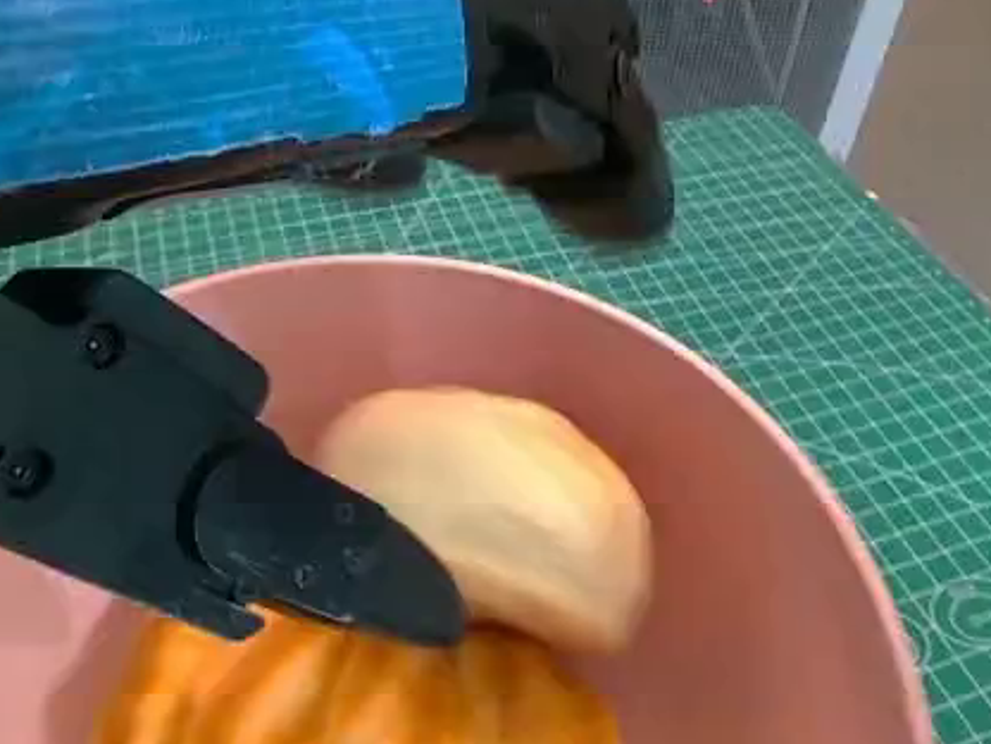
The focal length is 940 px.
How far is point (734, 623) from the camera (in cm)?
20.0
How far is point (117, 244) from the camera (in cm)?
37.9
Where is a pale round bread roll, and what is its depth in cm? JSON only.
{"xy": [530, 513], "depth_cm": 19.8}
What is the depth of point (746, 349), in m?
0.34
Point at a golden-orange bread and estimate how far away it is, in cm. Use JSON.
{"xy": [308, 733], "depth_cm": 18.6}
